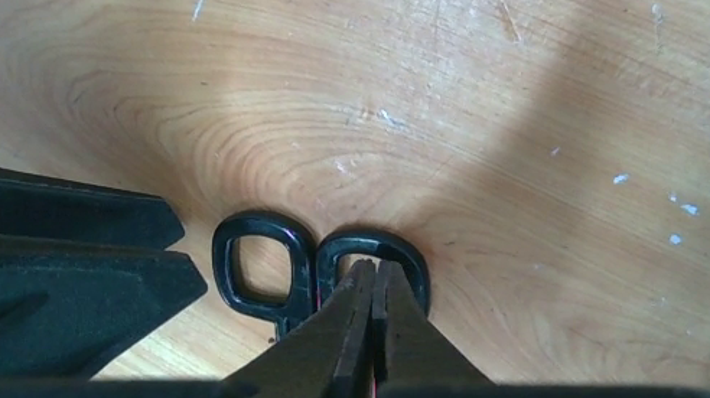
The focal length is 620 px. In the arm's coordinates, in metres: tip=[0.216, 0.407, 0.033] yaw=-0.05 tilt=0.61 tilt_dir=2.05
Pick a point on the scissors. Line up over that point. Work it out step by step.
Scissors: at (316, 274)
Going straight down, the gripper lands at: (395, 256)
Offset right in the image ≈ -0.022 m
Offset up in the image ≈ -0.008 m
Image right, in the arm's axes = (cos(yaw), sin(yaw)) = (cos(-0.05), sin(-0.05)) = (0.999, -0.050)
Image up, in the arm's axes = (-sin(yaw), cos(yaw)) = (0.050, 0.999)
Move = offset right · image right + offset up · image up = -0.022 · (0.999, -0.050) + (-0.008) · (0.050, 0.999) = (-0.022, -0.007) m
New position = tip + move = (0.216, 0.407) + (-0.022, -0.007) = (0.194, 0.400) m
Length of the move = √((-0.022)² + (-0.007)²) = 0.023 m
Lined up before moving (within 0.02 m)? 0.023 ≥ 0.02, so no
